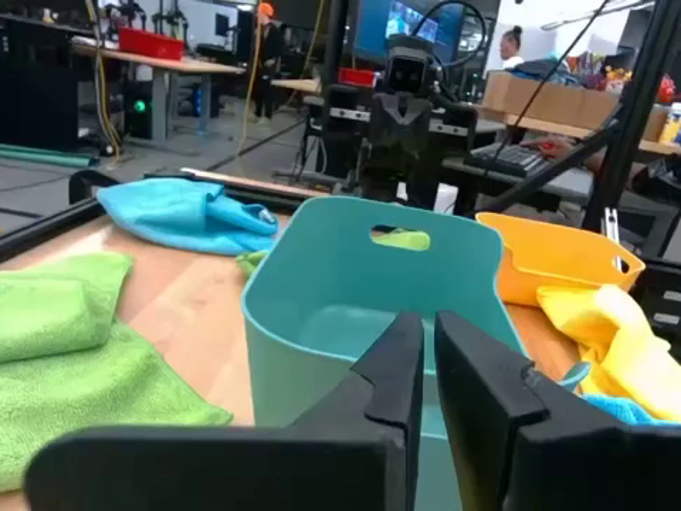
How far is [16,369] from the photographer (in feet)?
1.120

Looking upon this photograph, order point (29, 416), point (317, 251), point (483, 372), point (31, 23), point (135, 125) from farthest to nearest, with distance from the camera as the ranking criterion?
point (135, 125) → point (31, 23) → point (317, 251) → point (29, 416) → point (483, 372)

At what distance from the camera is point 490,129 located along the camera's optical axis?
1466mm

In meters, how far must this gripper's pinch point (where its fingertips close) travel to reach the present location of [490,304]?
0.324

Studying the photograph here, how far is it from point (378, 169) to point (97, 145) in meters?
4.243

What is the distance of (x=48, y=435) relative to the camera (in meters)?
0.278

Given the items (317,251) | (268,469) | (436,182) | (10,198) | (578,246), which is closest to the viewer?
(268,469)

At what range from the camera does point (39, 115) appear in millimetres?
3868

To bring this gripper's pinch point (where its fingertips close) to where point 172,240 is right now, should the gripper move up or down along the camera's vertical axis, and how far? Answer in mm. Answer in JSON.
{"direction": "up", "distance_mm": 38}

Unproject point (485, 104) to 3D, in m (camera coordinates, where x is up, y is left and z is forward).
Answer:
(0.843, -0.812, 2.499)

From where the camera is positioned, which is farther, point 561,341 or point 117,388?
point 561,341

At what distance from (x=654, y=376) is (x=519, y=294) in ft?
0.618

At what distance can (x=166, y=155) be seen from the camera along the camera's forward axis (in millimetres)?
4486

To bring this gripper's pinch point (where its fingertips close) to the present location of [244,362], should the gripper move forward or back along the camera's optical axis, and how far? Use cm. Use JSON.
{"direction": "forward", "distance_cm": 28.5}

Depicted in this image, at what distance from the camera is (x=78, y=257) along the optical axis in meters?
0.492

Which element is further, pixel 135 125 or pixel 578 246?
pixel 135 125

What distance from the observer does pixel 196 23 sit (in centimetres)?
507.4

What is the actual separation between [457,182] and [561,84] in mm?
1647

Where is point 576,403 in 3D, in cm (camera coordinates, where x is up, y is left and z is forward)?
(-2.1, -3.3, 6.1)

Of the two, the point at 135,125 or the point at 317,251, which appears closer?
the point at 317,251

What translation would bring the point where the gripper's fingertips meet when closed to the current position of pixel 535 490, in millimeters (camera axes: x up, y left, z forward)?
(-8, -2, -56)

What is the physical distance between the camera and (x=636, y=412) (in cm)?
29.1

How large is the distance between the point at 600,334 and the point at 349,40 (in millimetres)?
1014

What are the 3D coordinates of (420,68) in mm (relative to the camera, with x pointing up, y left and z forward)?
(228, -99, 555)

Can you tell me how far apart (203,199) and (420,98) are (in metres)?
0.304

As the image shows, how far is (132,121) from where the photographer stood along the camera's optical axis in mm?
4870

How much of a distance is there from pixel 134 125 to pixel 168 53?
0.909m
